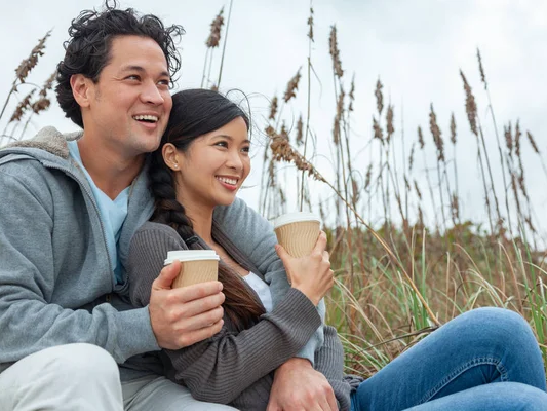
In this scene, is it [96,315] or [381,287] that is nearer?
[96,315]

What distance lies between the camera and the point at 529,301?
8.87 ft

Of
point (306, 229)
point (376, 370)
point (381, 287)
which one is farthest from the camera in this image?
point (381, 287)

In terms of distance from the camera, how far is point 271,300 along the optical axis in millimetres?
1936

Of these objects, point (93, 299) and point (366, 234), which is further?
point (366, 234)

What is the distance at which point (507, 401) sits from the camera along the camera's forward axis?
161 cm

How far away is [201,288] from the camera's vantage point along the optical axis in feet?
4.82

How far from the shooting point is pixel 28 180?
1.64m

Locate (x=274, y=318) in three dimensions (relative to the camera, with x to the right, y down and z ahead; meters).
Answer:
(0.00, 0.30, 1.68)

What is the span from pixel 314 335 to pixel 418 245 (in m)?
3.79

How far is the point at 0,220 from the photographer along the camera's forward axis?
1.56 metres

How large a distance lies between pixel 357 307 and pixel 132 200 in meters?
1.32

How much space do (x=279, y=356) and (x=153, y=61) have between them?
0.99 metres

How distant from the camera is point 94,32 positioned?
80.1 inches

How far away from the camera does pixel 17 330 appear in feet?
4.70

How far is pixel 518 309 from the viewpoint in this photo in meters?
2.96

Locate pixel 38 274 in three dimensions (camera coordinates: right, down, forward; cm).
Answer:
(-59, 17, 157)

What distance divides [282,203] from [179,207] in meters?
2.12

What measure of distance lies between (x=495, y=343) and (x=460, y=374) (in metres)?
0.13

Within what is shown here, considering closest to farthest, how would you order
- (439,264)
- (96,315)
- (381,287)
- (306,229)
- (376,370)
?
(96,315)
(306,229)
(376,370)
(381,287)
(439,264)

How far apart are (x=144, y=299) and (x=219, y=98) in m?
0.70

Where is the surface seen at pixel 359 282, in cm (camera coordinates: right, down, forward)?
(47, 42, 347)

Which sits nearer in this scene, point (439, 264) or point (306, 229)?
point (306, 229)
